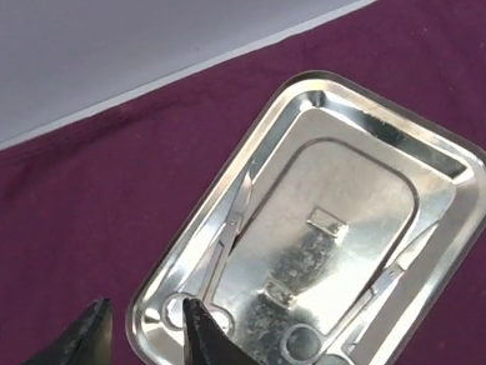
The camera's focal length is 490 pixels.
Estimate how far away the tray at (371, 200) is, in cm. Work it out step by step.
True size ≈ 16.8 cm
Edge pixels: (211, 187), (416, 328)
Size in the image = √((416 - 211)² + (328 - 187)²) = 249 px
Distance = focal length × true size / size in the image = 490 × 16.8 / 249 = 33.1 cm
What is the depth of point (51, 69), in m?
0.352
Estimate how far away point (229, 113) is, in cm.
37.2
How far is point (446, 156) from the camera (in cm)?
32.6
